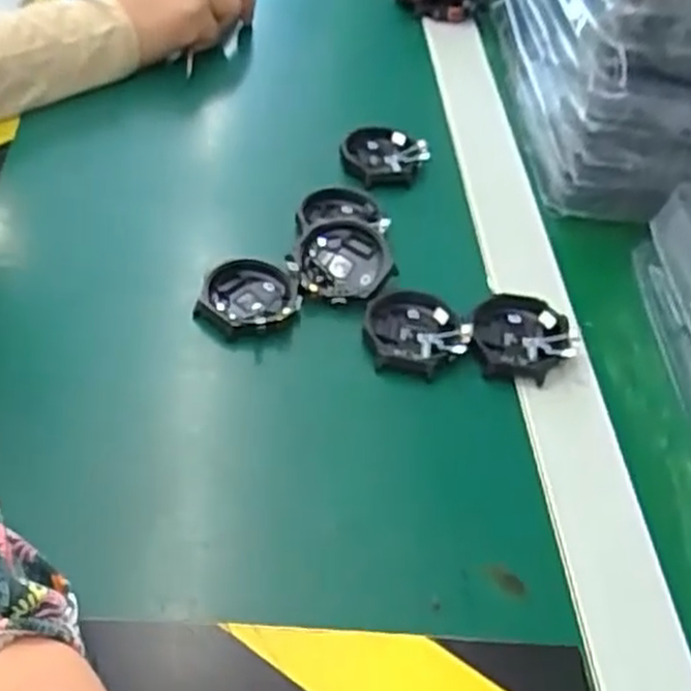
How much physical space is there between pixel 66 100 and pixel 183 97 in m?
0.090

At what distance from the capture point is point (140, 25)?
0.590 metres

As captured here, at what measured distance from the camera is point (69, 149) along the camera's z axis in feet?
1.885

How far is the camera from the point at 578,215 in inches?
20.89

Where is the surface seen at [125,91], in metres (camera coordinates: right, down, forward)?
(-0.160, -0.177, 0.559)

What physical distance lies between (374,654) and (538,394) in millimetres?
164

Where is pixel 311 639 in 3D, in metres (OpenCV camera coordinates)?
(-0.015, 0.114, 0.295)

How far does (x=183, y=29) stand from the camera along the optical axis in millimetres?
577

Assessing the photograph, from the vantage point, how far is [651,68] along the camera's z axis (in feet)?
1.590

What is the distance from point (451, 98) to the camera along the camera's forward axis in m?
0.768

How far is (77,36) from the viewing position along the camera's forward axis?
51.6 centimetres

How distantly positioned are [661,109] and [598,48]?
0.050 metres

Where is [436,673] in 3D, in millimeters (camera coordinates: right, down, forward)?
(32, 125, 296)

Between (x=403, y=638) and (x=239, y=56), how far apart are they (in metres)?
0.504

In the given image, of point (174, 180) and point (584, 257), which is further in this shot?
point (174, 180)

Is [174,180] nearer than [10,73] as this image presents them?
No

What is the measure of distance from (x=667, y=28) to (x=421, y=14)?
29.4 centimetres

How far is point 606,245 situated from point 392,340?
0.611 feet

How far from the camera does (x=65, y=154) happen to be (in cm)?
57.8

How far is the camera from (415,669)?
0.296 m
